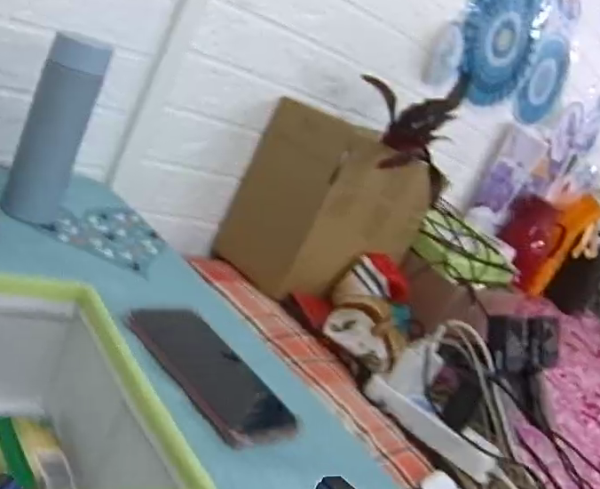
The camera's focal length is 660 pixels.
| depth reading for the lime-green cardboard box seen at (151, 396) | 11 inches |
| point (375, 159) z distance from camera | 35 inches |
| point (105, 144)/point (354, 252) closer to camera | point (105, 144) |
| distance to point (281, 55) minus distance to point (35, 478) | 23 inches |
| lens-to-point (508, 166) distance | 58 inches |
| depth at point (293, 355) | 31 inches |
